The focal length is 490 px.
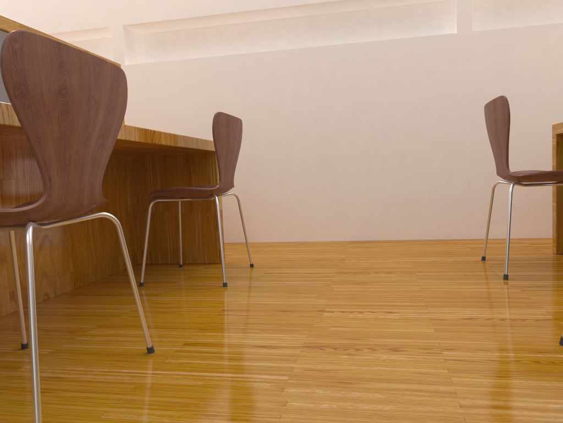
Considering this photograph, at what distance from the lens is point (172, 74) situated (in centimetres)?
320

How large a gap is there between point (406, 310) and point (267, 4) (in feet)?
7.49

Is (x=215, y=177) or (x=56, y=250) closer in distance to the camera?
(x=56, y=250)

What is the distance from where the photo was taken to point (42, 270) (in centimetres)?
181

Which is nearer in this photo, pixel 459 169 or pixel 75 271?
pixel 75 271

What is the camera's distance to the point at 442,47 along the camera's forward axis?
2.86 m

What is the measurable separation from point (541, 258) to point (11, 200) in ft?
7.20

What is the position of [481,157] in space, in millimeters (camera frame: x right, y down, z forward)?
(1175, -318, 2867)

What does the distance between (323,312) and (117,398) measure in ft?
2.33

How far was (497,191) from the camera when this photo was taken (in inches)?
113

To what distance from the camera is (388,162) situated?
2975mm

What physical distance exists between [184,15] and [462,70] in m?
1.77

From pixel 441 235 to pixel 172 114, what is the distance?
6.16 feet

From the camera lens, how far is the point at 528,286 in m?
1.72

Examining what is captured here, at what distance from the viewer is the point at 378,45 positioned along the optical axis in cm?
293

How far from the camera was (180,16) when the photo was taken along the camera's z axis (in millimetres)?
3164

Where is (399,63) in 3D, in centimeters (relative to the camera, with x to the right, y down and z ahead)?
(71, -88, 292)

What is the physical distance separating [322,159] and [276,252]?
0.71 meters

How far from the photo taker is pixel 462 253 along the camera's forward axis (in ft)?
7.96

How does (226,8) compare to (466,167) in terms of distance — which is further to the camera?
(226,8)

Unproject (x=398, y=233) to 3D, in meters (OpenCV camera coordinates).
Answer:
(0.72, 0.14, 3.00)

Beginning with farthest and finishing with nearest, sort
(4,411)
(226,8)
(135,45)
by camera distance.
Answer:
(135,45) > (226,8) > (4,411)

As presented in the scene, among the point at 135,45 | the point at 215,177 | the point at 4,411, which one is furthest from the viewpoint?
the point at 135,45
